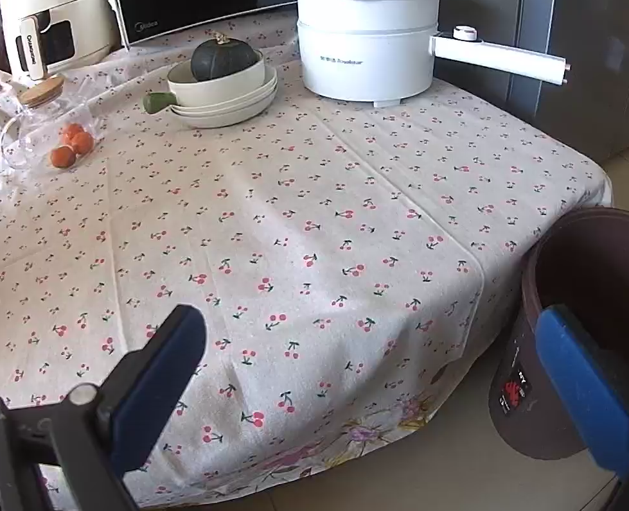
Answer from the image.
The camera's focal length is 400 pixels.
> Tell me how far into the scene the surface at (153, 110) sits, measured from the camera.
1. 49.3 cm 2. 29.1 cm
1
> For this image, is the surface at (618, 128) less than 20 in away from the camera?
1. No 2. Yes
1
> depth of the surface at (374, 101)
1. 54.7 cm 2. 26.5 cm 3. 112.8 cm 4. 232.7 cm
1
